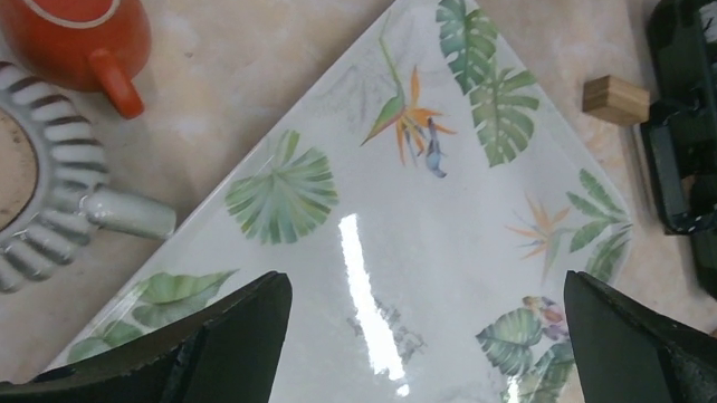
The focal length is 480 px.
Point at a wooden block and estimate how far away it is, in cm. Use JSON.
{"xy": [617, 102], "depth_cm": 43.7}
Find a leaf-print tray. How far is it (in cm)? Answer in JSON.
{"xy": [422, 194], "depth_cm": 35.4}
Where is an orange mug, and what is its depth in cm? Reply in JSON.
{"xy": [70, 12], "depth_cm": 20.9}
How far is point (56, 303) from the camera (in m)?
0.245
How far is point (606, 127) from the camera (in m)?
0.474
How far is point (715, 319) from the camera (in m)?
0.563
